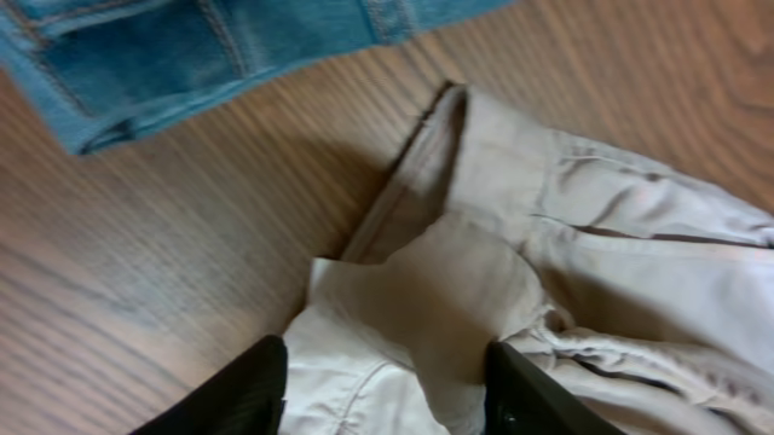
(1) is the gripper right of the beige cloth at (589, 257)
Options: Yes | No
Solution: No
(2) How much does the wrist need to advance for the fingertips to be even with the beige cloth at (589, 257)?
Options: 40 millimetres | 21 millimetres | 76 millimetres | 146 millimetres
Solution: 76 millimetres
